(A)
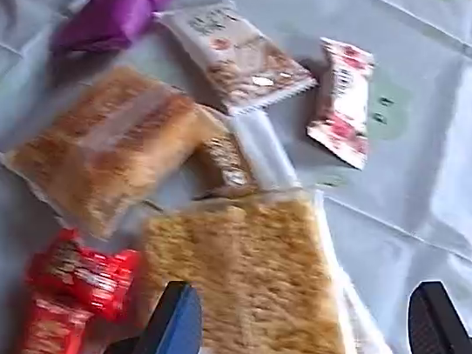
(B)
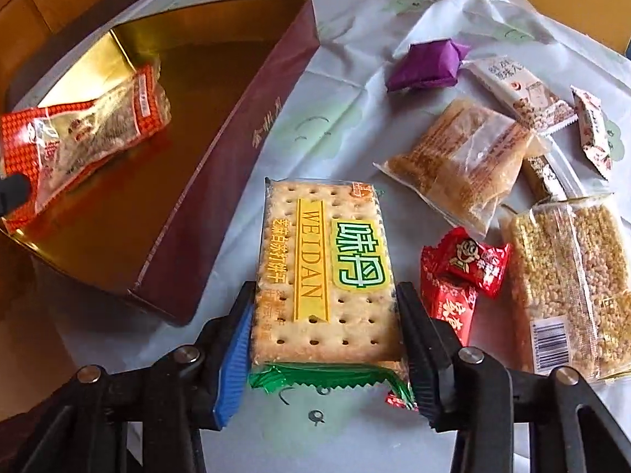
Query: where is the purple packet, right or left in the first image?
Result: left
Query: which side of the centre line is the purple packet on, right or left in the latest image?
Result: right
